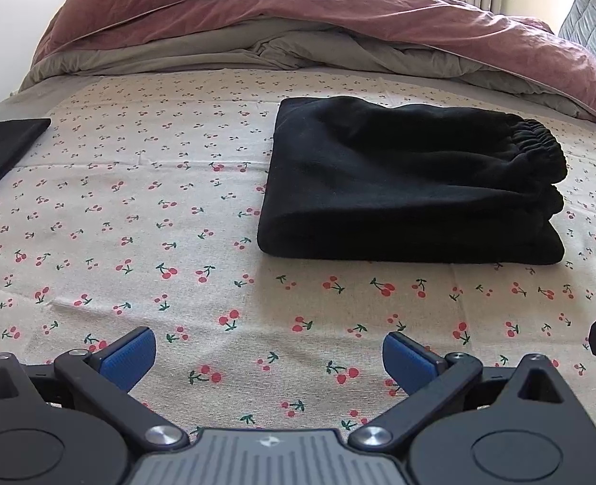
Q: Give me the range from the camera to the spot at (464, 195).
A: 264 millimetres
Q: Give me the range from the camera to the spot at (202, 174).
A: 356 millimetres
Q: Give me the range from the camera to the spot at (62, 215).
A: 301 millimetres
Q: Give me the range from the camera to the spot at (203, 207).
A: 314 millimetres
Q: Give me the range from the camera to the spot at (332, 216).
A: 250 millimetres
Q: Give me the range from the camera to the spot at (28, 238).
A: 273 millimetres
Q: How far does the camera sit from the spot at (367, 375)?
A: 197 millimetres
Q: Q: distance between the spot at (28, 238) and the spot at (332, 216)?
A: 286 millimetres
